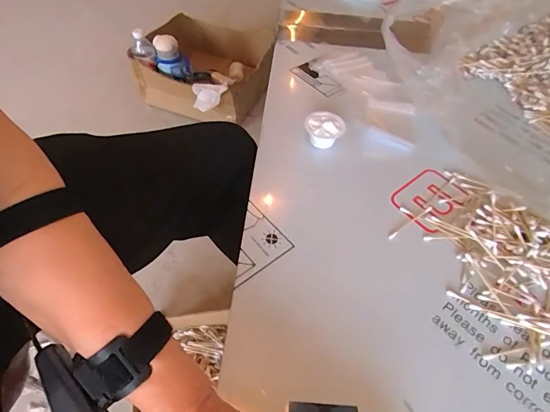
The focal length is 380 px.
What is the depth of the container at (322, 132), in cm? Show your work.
Endpoints: (305, 128), (346, 128)
Real span ≈ 5.7 cm
Span in pixels = 346 − 305 = 41 px
Depth = focal length × real span / span in pixels = 380 × 5.7 / 41 = 52.8 cm
